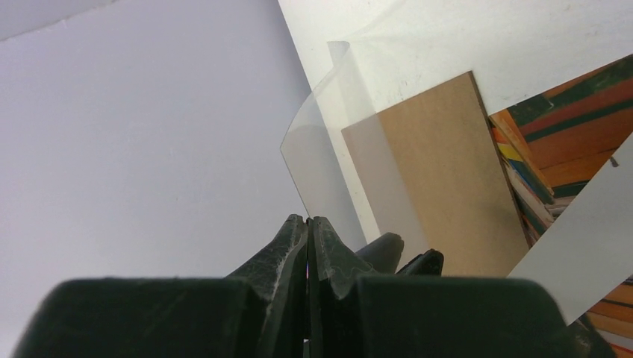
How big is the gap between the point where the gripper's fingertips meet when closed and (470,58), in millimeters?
126

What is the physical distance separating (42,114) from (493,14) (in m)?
0.628

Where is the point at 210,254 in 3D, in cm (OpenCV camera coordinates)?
(-19.4, 14.3, 60.8)

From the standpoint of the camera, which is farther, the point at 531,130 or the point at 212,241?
the point at 212,241

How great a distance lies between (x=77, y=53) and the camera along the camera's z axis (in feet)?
1.656

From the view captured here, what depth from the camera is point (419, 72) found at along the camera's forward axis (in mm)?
230

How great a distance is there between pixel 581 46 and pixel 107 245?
0.663m

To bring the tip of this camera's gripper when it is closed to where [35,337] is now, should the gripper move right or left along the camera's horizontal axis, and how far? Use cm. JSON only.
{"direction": "left", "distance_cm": 2.3}

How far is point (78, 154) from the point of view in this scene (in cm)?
52.9

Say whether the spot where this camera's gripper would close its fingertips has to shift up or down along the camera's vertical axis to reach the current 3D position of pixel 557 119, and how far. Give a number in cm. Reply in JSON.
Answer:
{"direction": "up", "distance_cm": 4.4}

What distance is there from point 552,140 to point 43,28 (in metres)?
0.656

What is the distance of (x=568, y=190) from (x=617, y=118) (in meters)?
0.043

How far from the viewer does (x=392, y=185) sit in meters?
0.366

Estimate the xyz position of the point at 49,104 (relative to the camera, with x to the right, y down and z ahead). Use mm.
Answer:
(-420, -119, 508)

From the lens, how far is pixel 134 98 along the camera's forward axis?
0.535m

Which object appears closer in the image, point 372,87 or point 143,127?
point 372,87

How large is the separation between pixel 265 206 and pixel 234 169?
0.294 feet

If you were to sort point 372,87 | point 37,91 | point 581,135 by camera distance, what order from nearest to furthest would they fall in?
point 581,135 < point 372,87 < point 37,91

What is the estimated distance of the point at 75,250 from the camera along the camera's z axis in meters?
0.553

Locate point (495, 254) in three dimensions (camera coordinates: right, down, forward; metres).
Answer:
(0.128, 0.054, 0.227)

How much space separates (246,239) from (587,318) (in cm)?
52.6

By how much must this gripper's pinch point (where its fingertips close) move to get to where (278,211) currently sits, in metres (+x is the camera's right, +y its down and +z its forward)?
(-0.066, 0.045, 0.473)

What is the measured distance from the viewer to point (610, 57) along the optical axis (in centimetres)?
11.3

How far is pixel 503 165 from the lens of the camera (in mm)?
185

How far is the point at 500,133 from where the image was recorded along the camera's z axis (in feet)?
0.583

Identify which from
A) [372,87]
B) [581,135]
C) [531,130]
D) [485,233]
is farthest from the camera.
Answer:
[372,87]

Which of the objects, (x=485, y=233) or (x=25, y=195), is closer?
(x=485, y=233)
